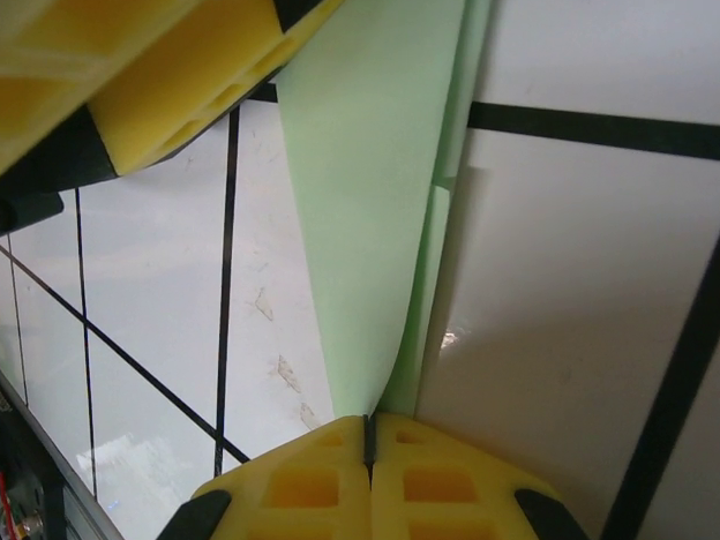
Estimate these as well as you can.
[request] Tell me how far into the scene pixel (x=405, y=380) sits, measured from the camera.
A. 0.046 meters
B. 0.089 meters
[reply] B. 0.089 meters
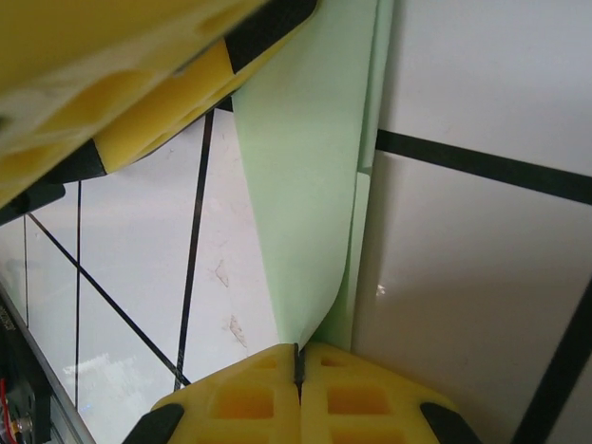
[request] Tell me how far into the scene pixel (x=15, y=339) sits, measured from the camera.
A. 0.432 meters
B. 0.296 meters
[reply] B. 0.296 meters
